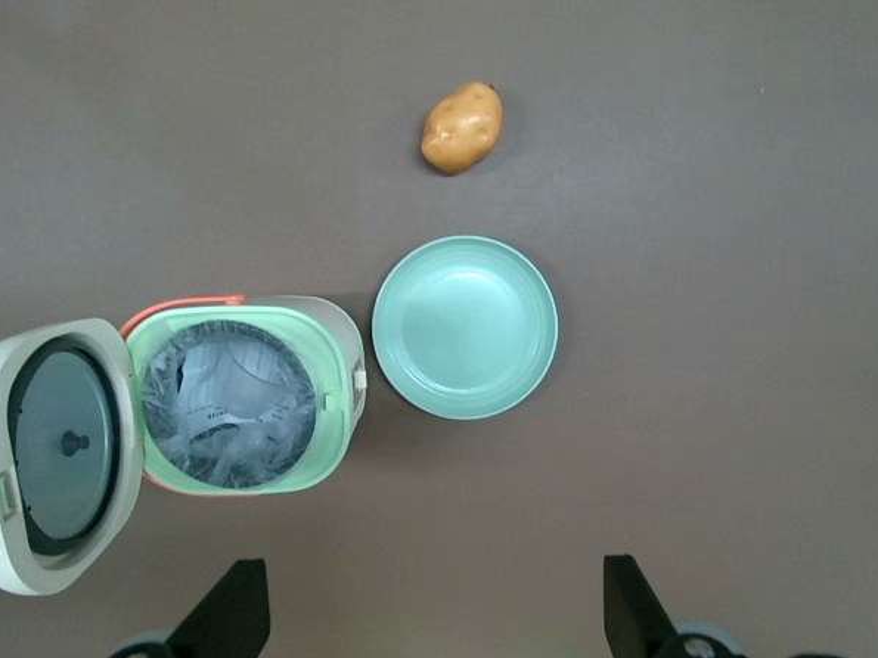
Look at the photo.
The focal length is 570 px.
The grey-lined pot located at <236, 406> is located 0.346 metres from the end effector's fingertips.
